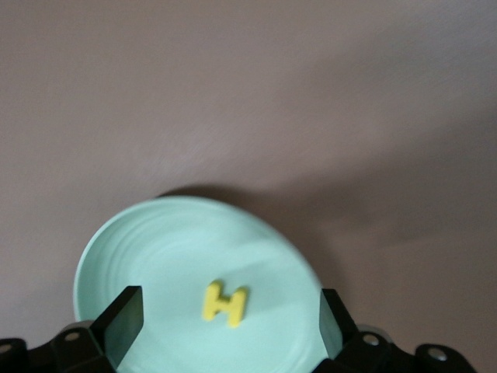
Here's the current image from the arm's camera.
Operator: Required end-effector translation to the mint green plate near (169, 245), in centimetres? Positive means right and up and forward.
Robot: -5.3, 1.3, 7.1
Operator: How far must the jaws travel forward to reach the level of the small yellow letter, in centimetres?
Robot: 6.6
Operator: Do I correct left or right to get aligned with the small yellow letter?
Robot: left
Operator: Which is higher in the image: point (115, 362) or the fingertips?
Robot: the fingertips
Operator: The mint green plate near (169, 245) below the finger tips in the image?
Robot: no
